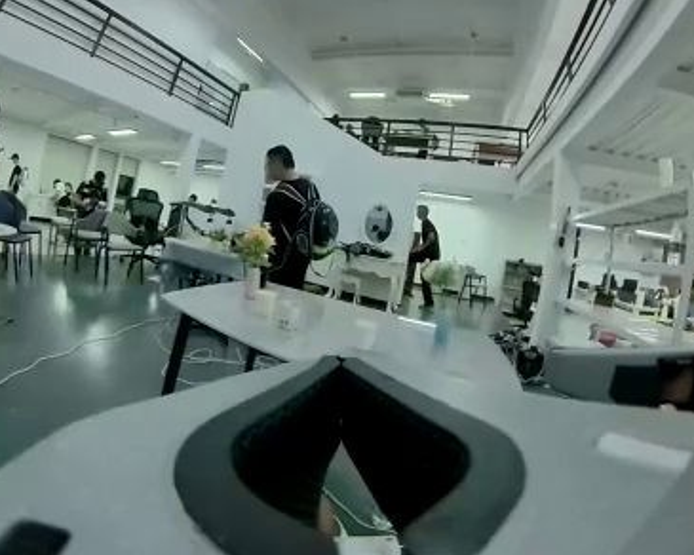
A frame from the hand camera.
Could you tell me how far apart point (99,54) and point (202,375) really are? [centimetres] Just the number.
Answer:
453.0
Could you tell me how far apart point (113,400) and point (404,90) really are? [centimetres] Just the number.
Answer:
777.8
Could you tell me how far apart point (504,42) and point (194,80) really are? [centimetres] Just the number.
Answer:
645.1
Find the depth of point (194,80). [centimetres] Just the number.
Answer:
403.8
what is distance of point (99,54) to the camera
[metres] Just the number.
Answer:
2.468
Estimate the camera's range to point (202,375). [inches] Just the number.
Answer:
69.5
